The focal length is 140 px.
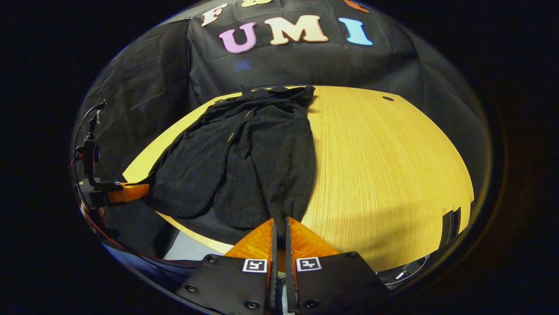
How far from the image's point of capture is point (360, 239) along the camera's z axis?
4.52 inches

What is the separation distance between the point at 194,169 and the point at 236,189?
0.322 feet

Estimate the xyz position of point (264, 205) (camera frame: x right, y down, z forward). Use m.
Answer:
(-0.013, 0.045, 0.164)

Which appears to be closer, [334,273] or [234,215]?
[334,273]

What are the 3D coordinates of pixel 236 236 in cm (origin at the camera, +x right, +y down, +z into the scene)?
(-4.4, 8.3, 14.1)

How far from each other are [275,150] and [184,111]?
3.440 ft

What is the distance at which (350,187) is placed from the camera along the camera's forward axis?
0.166 m

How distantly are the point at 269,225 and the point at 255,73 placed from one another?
102.2cm

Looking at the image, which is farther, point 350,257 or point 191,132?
point 191,132

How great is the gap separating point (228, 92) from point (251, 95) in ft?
2.478

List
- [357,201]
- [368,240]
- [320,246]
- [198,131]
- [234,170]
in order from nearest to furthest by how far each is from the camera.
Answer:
[320,246] < [368,240] < [357,201] < [234,170] < [198,131]

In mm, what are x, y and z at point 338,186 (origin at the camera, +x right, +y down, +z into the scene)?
(79, 22, 171)

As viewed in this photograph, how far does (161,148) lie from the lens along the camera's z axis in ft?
1.168

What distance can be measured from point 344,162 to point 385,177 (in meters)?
0.070

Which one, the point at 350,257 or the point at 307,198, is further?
the point at 307,198

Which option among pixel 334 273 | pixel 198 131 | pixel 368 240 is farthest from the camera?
pixel 198 131

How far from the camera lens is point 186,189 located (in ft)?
0.629

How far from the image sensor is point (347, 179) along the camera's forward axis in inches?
6.89

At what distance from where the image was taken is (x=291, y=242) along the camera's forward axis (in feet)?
0.326

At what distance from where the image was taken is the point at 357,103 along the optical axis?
14.33 inches

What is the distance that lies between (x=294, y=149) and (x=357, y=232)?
159mm

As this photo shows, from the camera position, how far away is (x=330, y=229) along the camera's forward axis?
0.133m

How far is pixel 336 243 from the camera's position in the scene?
0.120m
